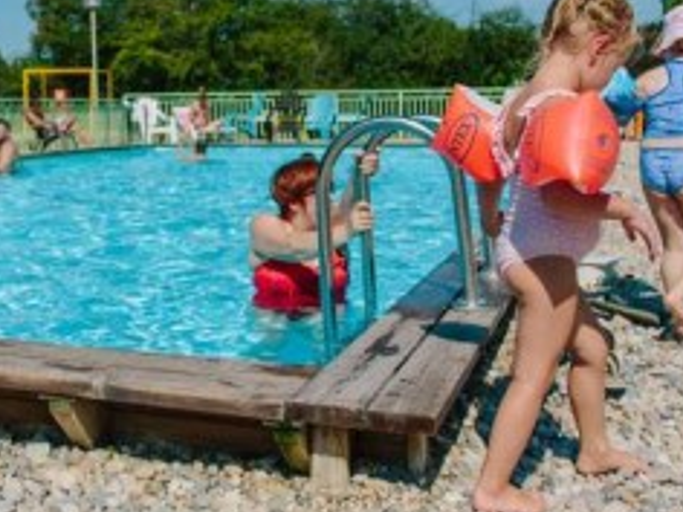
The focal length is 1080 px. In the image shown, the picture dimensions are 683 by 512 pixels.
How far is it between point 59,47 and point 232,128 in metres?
30.3

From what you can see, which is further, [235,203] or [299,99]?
[299,99]

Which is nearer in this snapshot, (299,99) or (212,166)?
(212,166)

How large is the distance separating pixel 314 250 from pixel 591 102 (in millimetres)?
3067

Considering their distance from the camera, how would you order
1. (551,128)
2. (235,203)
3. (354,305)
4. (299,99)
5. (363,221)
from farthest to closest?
(299,99), (235,203), (354,305), (363,221), (551,128)

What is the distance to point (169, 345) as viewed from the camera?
7.13 m

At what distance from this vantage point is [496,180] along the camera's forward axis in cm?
342

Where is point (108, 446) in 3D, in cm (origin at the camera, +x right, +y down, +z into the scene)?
(-81, 67, 375)

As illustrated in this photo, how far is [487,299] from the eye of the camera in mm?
5043

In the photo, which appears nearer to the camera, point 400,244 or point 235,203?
point 400,244

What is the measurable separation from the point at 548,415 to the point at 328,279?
0.96m

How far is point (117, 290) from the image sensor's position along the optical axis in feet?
29.0

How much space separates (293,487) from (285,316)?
3.14m

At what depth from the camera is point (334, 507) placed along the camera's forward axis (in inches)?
132

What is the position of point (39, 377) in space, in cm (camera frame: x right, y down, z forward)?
(-100, 41, 352)

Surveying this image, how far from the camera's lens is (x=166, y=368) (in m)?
3.69

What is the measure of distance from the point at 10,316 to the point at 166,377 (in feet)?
14.7

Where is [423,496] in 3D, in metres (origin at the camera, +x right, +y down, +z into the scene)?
(0.24, 0.73, 3.45)

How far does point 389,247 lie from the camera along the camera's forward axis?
1102 cm

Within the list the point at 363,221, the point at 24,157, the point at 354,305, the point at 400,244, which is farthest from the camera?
the point at 24,157

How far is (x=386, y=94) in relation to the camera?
28210 millimetres

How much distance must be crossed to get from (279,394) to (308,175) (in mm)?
2496

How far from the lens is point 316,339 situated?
6.46 metres
